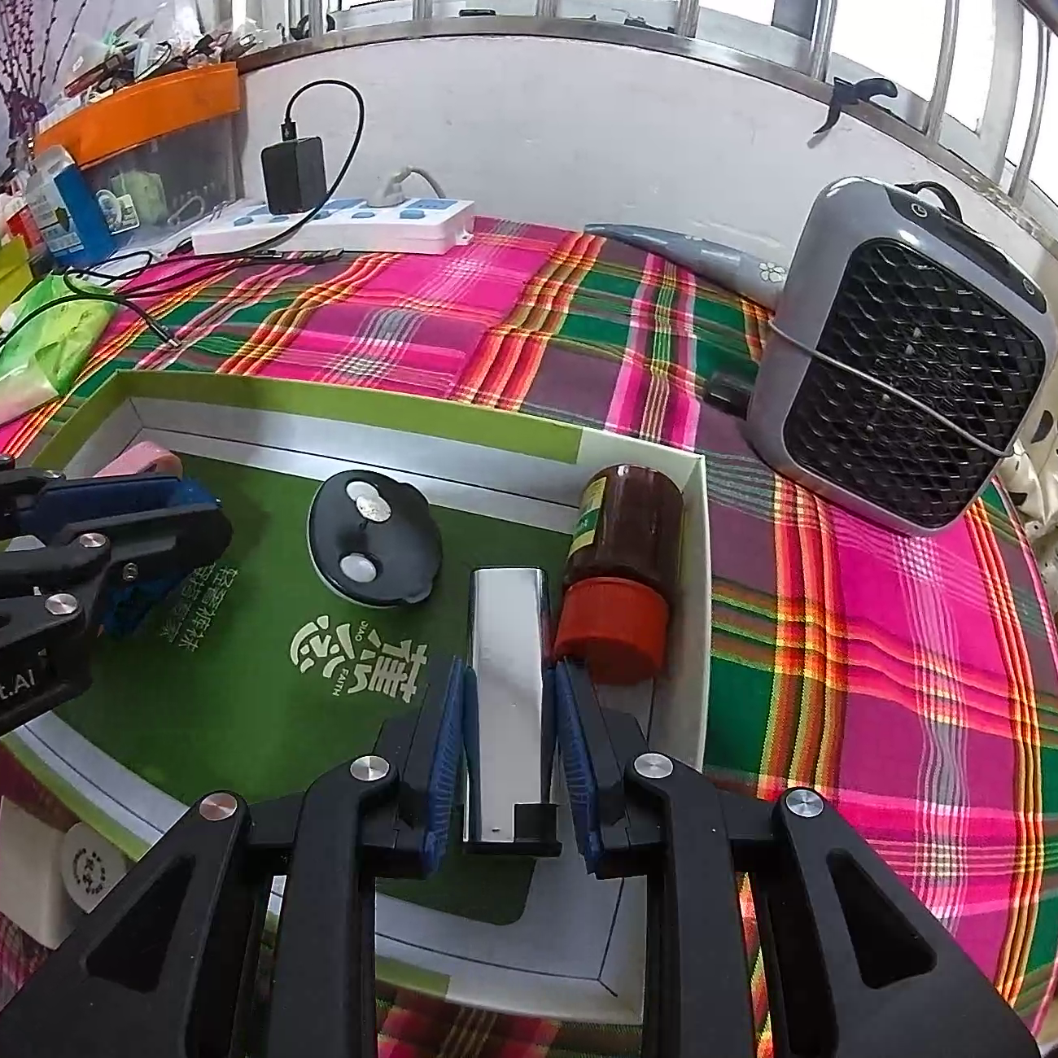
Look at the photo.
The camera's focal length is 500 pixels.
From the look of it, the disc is 134 millimeters from the camera.
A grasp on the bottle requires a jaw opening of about 30 millimeters.
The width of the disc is 40 millimeters.
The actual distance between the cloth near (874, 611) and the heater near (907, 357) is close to 94 millimeters.
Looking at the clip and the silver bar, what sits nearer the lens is the silver bar.
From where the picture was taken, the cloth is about 150 millimeters away.
